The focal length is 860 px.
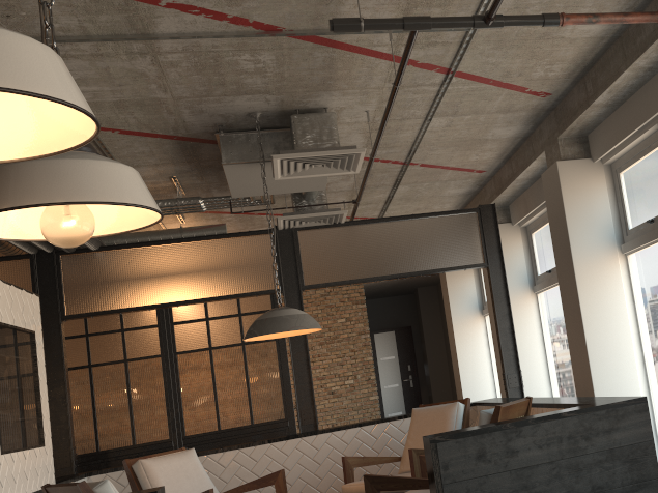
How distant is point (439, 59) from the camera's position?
5565 millimetres

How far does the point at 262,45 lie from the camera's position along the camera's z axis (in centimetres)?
517

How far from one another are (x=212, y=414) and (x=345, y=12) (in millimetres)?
5588

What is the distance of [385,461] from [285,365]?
273 centimetres

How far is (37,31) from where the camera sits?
4.85m

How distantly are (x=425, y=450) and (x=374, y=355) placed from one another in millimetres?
11366

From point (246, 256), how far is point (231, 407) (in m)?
1.75

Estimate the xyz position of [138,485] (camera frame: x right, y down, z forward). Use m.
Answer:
(-1.23, 1.64, 6.58)

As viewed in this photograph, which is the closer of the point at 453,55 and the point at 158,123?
the point at 453,55

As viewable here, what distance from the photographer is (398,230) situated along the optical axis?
8706 millimetres

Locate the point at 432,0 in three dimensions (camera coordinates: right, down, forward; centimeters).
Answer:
(54, -132, 468)

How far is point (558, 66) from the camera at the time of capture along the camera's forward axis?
5841mm

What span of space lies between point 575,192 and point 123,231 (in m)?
5.17

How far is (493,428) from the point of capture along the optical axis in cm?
427

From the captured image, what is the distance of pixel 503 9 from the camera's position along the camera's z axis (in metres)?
4.84

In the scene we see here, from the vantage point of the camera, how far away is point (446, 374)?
14.8 m

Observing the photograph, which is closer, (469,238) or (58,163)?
(58,163)

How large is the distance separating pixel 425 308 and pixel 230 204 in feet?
24.8

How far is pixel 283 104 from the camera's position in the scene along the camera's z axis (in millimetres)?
6220

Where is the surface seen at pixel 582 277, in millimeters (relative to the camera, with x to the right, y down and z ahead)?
(1969, 246, 6644)

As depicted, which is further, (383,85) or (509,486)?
(383,85)

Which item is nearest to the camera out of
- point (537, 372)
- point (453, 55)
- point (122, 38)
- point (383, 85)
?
point (122, 38)

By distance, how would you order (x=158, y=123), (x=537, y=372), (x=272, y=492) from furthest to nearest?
(x=537, y=372)
(x=272, y=492)
(x=158, y=123)
